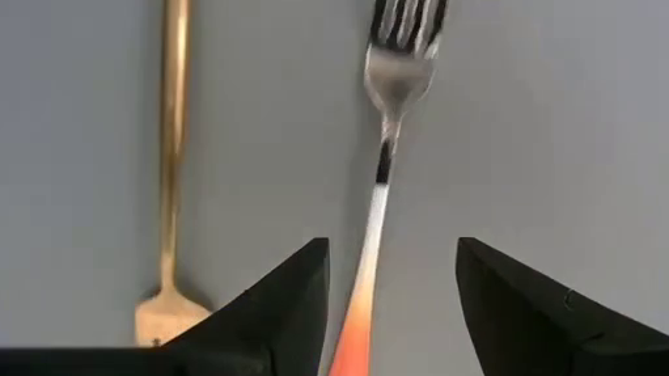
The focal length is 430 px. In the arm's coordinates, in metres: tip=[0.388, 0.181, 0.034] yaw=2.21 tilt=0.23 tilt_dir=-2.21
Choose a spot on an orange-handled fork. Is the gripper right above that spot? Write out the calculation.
Orange-handled fork: at (379, 191)
Where the gripper would land: (404, 231)
Error right in the image ≈ -0.008 m
Error up in the image ≈ 0.014 m
Image right, in the arm's axes = (cos(yaw), sin(yaw)) = (cos(2.21), sin(2.21)) = (-0.597, 0.803)
Image up, in the arm's axes = (-sin(yaw), cos(yaw)) = (-0.803, -0.597)
Move = error right * image right + error up * image up = -0.008 * (-0.597, 0.803) + 0.014 * (-0.803, -0.597) = (-0.006, -0.015) m
Goal = tip + move = (0.388, 0.181) + (-0.006, -0.015) = (0.382, 0.166) m
Distance to move = sqrt((-0.006)^2 + (-0.015)^2) = 0.016 m
Lined up (within 0.02 m)? 0.016 < 0.02, so yes
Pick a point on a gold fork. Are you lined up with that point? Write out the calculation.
Gold fork: at (172, 152)
Where the gripper would land: (404, 231)
Error right in the image ≈ -0.074 m
Error up in the image ≈ 0.026 m
Image right, in the arm's axes = (cos(yaw), sin(yaw)) = (cos(2.21), sin(2.21)) = (-0.597, 0.803)
Image up, in the arm's axes = (-sin(yaw), cos(yaw)) = (-0.803, -0.597)
Move = error right * image right + error up * image up = -0.074 * (-0.597, 0.803) + 0.026 * (-0.803, -0.597) = (0.023, -0.075) m
Goal = tip + move = (0.388, 0.181) + (0.023, -0.075) = (0.411, 0.106) m
Distance to move = sqrt(0.023^2 + (-0.075)^2) = 0.078 m
Lined up (within 0.02 m)? 0.078 >= 0.02, so no
